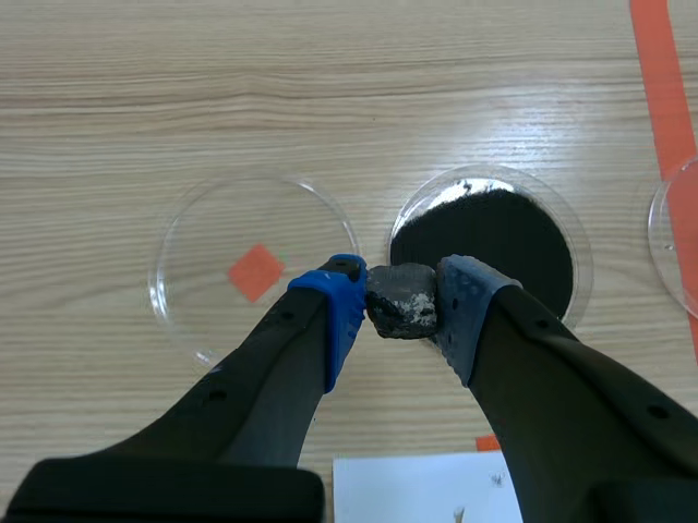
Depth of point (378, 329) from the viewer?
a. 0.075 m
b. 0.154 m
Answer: b
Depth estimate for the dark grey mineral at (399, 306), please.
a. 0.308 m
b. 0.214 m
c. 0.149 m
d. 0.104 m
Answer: c
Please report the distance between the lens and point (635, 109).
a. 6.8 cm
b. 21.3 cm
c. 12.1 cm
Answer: b
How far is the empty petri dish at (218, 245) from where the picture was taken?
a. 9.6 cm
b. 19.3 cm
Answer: b
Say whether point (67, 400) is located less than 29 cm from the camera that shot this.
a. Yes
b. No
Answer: a
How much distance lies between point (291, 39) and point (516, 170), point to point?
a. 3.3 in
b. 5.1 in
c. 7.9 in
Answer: b
